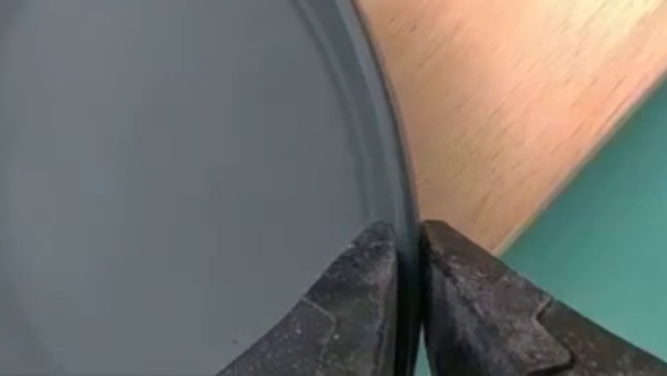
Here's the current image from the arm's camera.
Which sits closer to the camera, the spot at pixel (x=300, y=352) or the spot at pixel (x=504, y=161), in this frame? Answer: spot at pixel (x=300, y=352)
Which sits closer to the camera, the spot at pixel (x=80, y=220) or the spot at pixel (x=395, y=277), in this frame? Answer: spot at pixel (x=395, y=277)
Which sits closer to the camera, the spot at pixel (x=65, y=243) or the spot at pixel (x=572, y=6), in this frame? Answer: spot at pixel (x=572, y=6)
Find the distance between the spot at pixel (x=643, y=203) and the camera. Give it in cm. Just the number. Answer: 15.7
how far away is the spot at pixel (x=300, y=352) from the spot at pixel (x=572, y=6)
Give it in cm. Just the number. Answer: 9.8
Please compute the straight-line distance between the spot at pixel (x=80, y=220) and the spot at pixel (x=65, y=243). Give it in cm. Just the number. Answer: 0.9
